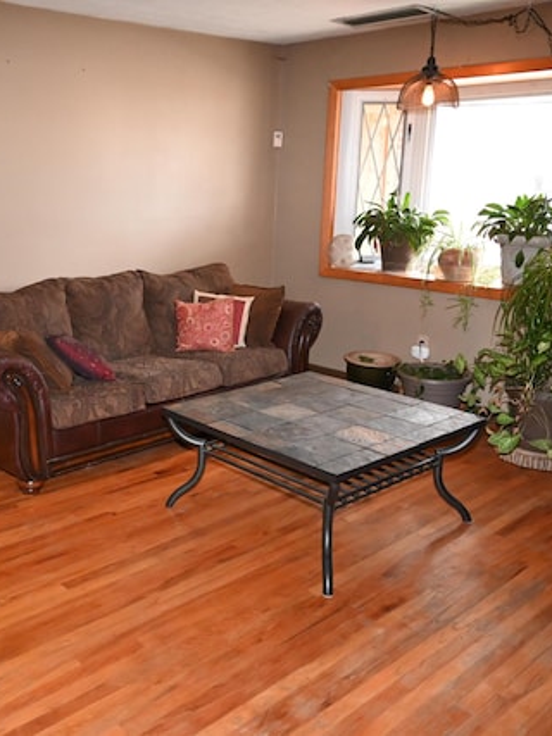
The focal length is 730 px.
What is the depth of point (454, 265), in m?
4.781
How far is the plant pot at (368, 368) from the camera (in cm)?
473.8
